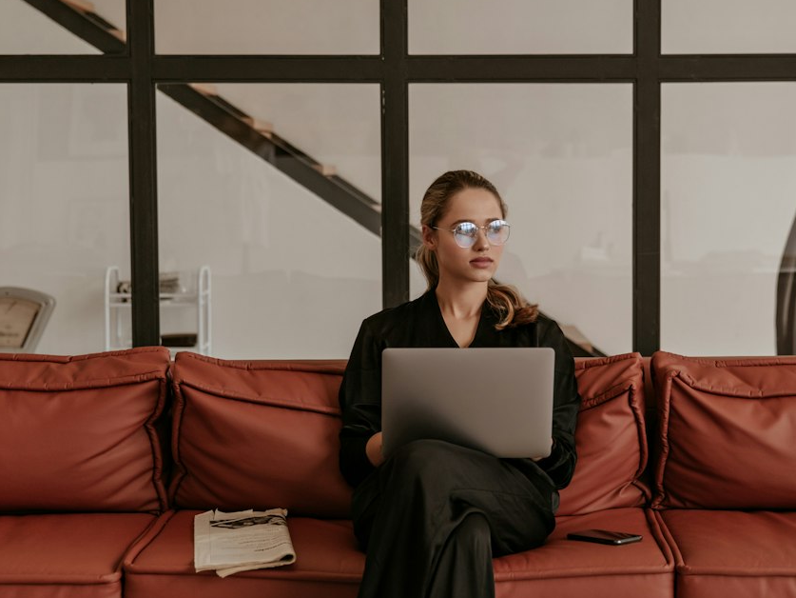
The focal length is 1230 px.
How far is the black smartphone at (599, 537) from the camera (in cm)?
257.6
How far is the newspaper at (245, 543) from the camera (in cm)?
254.9
